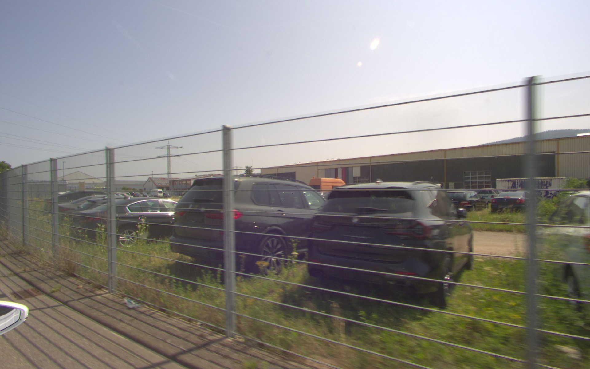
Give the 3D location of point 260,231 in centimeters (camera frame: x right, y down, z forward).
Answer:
(-61, 69, 533)

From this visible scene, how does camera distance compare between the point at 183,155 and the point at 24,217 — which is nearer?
the point at 183,155

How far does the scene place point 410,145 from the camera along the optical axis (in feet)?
6.97

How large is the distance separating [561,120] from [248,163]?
2261 mm

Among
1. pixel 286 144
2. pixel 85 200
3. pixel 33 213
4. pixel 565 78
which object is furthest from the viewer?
pixel 33 213

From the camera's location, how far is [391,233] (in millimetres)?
3554

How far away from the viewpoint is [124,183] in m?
4.17

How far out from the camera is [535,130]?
1.76 m

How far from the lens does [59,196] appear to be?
5.88 m

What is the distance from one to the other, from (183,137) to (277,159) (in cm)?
135

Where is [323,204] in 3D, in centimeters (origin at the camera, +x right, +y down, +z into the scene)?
(23, 11, 246)

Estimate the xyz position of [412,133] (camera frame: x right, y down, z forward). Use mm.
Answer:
(823, -384, 2121)

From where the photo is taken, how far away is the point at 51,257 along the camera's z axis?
20.1ft

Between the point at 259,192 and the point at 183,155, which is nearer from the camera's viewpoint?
the point at 259,192

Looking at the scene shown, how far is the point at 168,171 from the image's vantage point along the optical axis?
354cm

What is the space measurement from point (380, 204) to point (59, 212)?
20.9ft

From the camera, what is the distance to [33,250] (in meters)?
6.72

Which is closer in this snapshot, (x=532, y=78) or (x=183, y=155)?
(x=532, y=78)

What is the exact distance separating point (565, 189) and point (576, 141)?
176ft

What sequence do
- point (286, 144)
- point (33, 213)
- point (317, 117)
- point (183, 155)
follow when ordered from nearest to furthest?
point (317, 117) → point (286, 144) → point (183, 155) → point (33, 213)

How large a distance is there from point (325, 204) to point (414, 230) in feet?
5.08

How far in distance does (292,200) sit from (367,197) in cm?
68

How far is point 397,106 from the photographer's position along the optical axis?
219 cm
